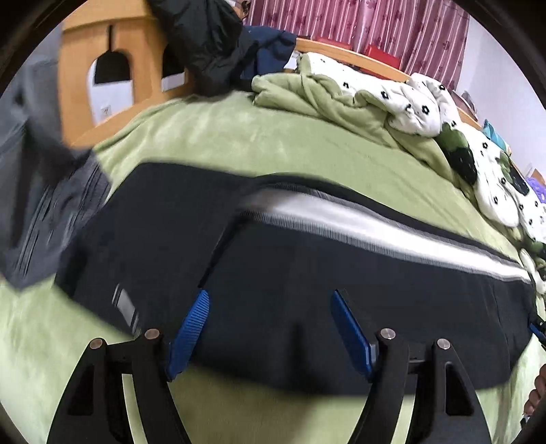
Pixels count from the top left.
| depth to the white lining strip at <375, 229> (mm) | 242 |
| pixel <272, 274> depth (mm) | 191 |
| Distance (the white lining strip at <375, 229>, pixel <384, 185>) (mm) | 161 |
| pixel <384, 185> z-depth (mm) | 348 |
| pixel <418, 319> vs pixel <350, 309> nearer | pixel <350, 309> |
